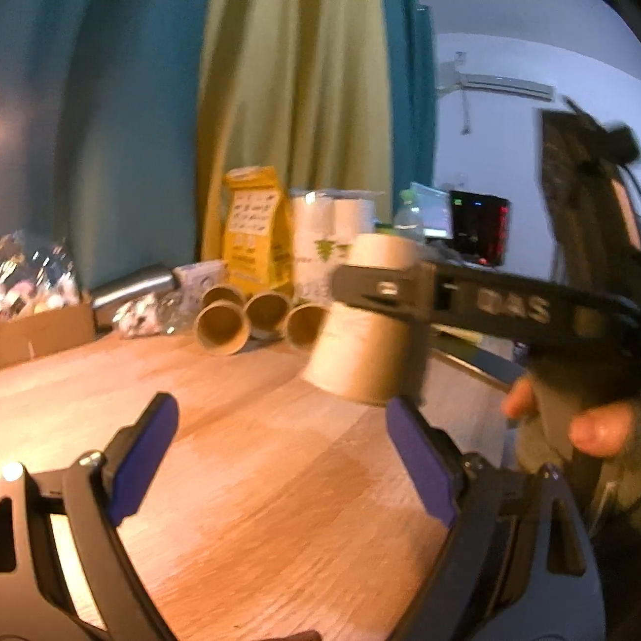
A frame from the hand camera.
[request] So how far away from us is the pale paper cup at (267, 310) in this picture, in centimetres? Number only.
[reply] 45.4
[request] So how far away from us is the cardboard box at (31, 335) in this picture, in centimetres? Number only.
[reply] 31.9
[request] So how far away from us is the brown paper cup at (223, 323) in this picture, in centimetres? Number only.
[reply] 41.9
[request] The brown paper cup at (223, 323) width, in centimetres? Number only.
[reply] 7.2
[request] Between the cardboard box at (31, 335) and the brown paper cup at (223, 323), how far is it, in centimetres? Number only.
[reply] 28.7
